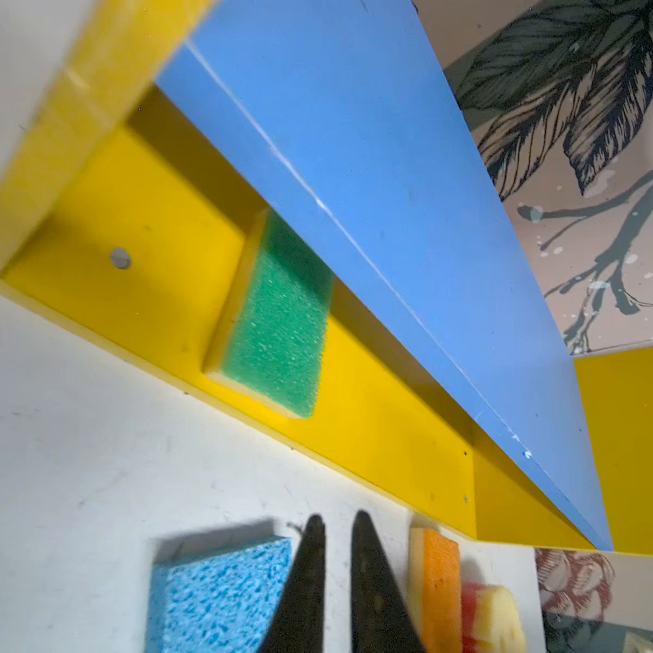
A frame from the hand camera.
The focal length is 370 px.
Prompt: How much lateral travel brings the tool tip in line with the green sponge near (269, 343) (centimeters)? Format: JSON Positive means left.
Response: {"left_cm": 3.8}

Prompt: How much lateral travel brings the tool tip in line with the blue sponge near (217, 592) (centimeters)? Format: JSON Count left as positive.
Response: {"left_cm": 5.5}

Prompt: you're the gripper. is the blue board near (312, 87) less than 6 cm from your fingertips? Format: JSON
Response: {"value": false}

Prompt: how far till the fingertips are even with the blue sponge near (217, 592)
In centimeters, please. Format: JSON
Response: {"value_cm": 4.1}

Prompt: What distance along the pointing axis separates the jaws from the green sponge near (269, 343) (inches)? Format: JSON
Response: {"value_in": 5.0}

